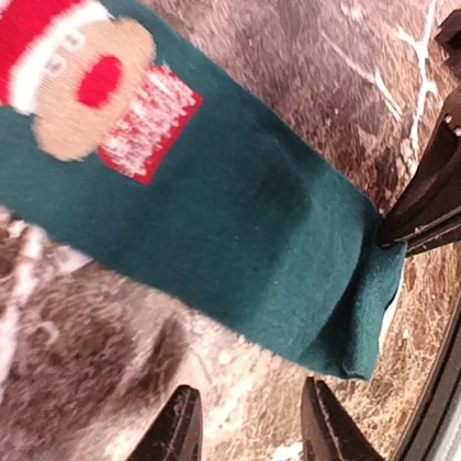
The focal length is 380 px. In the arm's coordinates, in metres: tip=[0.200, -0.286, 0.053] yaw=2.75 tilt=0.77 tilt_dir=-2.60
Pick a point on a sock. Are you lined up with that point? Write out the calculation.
Sock: pixel (56, 92)
Spot straight below the gripper: (192, 362)
Offset right in the picture: about -0.052 m
Offset up in the picture: about 0.088 m
Picture right, in the arm's axes = (cos(yaw), sin(yaw)) = (cos(2.75), sin(2.75)) = (-0.924, 0.382)
Picture up, in the arm's axes = (-sin(yaw), cos(yaw)) = (-0.382, -0.924)
Move = offset right * picture right + offset up * picture up = -0.052 * (-0.924, 0.382) + 0.088 * (-0.382, -0.924) = (0.014, -0.101) m
Goal = tip + move = (0.200, -0.286) + (0.014, -0.101) = (0.214, -0.387) m
Distance to move = sqrt(0.014^2 + (-0.101)^2) = 0.102 m
Lined up (within 0.02 m)? 0.102 >= 0.02, so no
